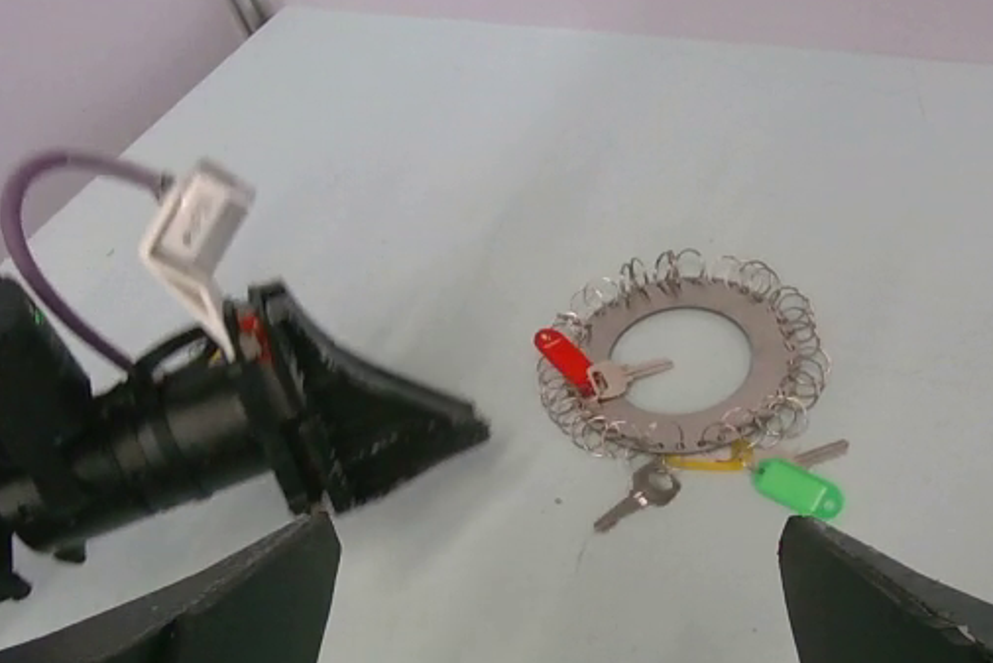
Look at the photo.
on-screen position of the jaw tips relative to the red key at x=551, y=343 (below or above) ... below
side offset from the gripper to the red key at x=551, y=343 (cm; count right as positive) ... -0.6
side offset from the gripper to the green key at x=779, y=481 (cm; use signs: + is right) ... +11.7
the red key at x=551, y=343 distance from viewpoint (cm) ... 47.5
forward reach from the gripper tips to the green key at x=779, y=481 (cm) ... 16.4
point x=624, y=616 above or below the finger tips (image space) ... below
